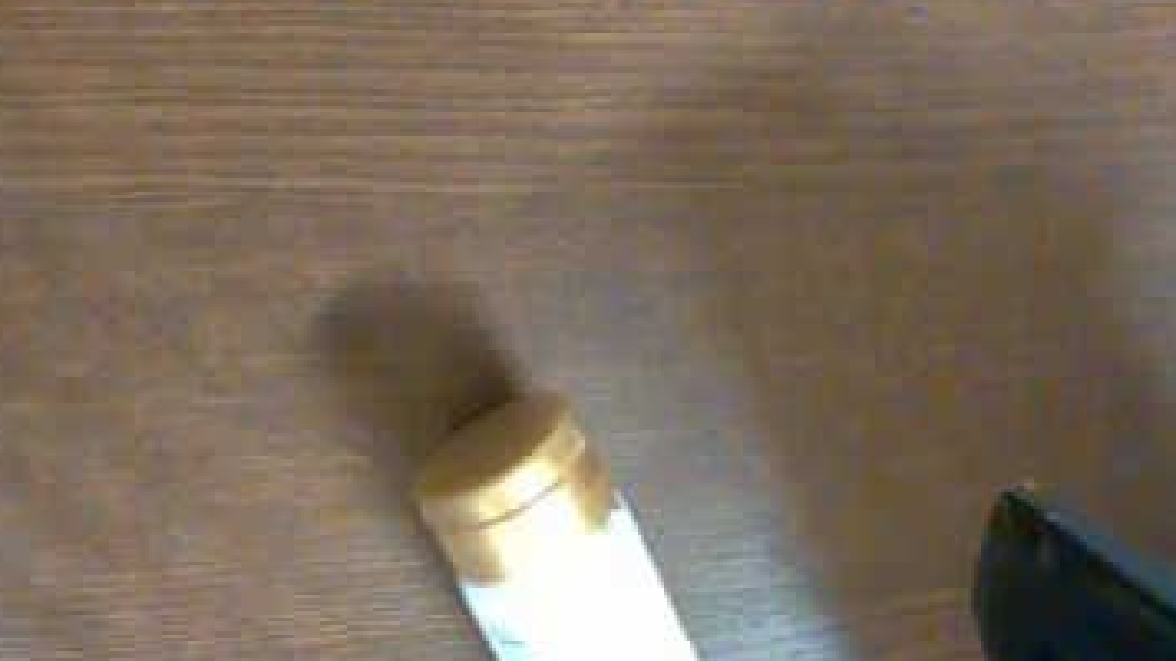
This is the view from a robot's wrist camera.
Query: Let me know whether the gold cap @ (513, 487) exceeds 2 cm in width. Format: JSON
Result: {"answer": true}
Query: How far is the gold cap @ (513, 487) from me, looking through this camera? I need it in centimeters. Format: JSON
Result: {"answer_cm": 26.2}
